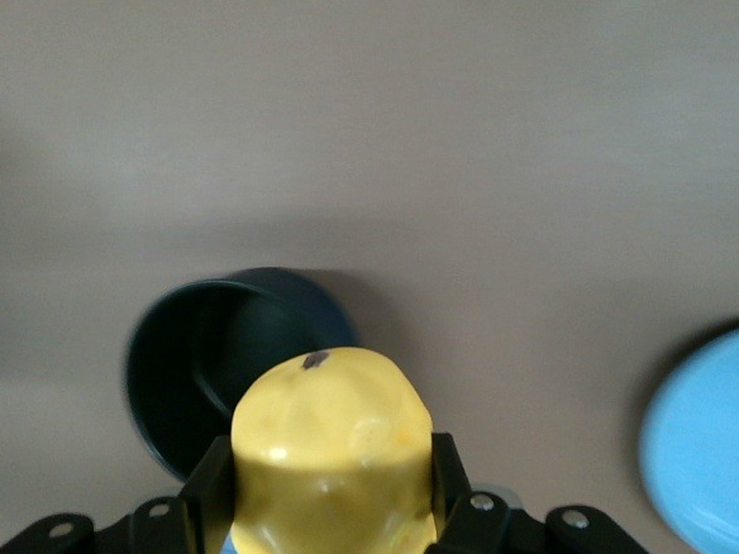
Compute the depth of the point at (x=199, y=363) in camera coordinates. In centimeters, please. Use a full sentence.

The point at (x=199, y=363) is at a depth of 42.5 cm.

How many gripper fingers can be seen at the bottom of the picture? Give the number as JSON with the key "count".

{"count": 2}

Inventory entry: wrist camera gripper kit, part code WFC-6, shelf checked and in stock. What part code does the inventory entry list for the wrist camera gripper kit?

The part code listed for the kit is WFC-6.

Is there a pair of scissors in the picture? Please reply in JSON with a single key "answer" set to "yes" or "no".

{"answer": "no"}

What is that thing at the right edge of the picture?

It is a round, light blue object that looks like a plate or shallow dish, partly cut off by the edge of the picture.

